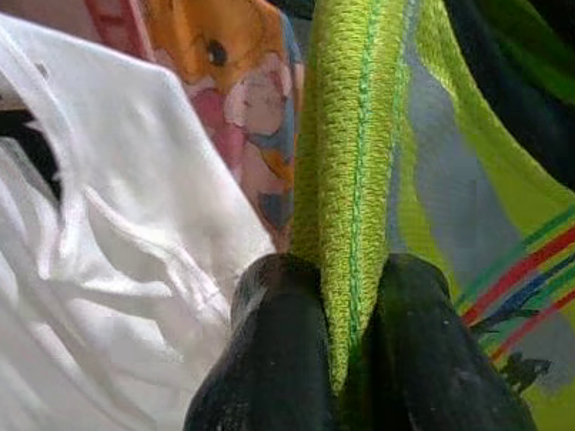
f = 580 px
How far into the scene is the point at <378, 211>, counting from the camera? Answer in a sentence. Seen from the camera, the point at <378, 211> lies at a depth of 7.7 centimeters.
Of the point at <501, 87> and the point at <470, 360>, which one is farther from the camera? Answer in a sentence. Between the point at <470, 360> and the point at <501, 87>, the greater distance from the camera belongs to the point at <501, 87>.
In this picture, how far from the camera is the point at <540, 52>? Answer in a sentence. The estimated depth of the point at <540, 52> from the camera is 12.3 centimeters.
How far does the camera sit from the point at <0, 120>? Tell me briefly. The point at <0, 120> sits 51.2 centimeters from the camera.
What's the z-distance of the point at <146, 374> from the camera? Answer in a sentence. The point at <146, 374> has a depth from the camera of 64.1 centimeters.
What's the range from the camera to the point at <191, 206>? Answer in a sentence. The point at <191, 206> has a depth from the camera of 56.2 centimeters.
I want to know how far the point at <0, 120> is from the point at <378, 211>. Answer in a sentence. Taking depth into account, the point at <0, 120> and the point at <378, 211> are 51.4 centimeters apart.
